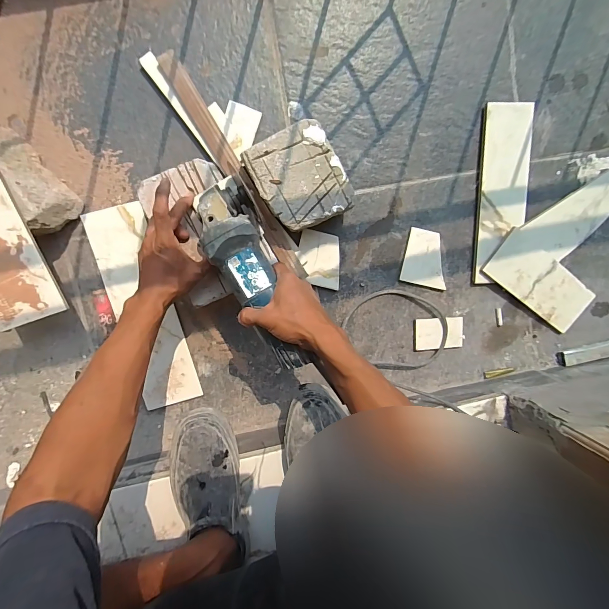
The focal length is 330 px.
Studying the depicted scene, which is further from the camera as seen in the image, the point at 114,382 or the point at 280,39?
the point at 280,39

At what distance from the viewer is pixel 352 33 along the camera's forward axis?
540 millimetres

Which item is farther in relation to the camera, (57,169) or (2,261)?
(57,169)

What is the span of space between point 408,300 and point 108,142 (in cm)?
56.0

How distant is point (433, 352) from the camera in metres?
0.620

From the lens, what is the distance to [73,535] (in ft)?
0.807

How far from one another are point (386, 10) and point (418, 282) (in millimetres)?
442

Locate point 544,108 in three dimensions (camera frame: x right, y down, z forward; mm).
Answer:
(417, -340, 593)

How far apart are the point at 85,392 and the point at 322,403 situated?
0.318m

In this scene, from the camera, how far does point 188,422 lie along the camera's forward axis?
1.594 ft

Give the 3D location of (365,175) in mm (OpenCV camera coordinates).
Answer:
(103, -219, 571)

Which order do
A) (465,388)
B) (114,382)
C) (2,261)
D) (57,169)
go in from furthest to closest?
(465,388) > (57,169) > (2,261) > (114,382)

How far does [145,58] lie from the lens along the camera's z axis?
0.494 m

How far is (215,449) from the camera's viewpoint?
1.596 feet

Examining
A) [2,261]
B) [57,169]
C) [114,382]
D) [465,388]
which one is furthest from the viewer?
[465,388]

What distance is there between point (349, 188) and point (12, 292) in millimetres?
504

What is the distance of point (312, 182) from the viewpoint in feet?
1.625

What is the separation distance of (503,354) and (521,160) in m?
0.347

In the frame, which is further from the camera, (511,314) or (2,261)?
(511,314)

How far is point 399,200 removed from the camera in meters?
0.586

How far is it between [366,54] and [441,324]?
0.470 meters

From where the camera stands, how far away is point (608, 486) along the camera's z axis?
421 mm

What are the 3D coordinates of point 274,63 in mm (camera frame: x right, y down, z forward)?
(-47, -383, 532)
